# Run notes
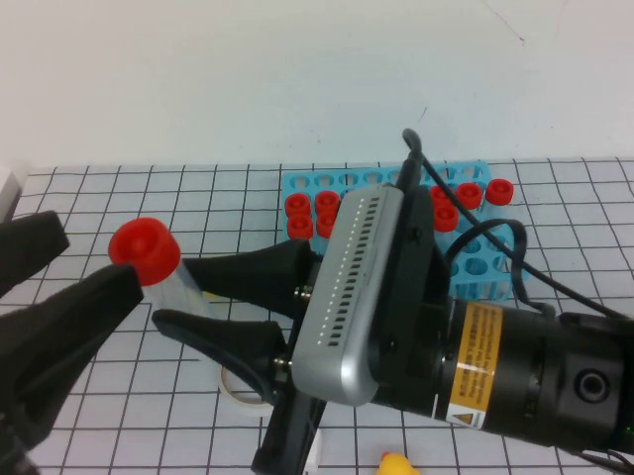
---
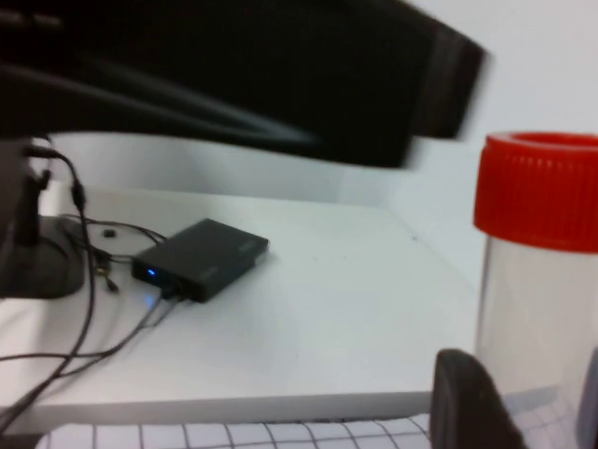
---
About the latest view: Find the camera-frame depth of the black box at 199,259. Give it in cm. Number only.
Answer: 68.0
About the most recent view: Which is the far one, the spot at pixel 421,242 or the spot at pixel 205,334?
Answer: spot at pixel 421,242
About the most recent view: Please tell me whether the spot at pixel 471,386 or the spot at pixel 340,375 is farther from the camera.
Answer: spot at pixel 340,375
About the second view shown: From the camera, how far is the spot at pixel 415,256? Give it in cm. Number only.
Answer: 86.2
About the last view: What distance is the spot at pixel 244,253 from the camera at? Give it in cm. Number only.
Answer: 71.6
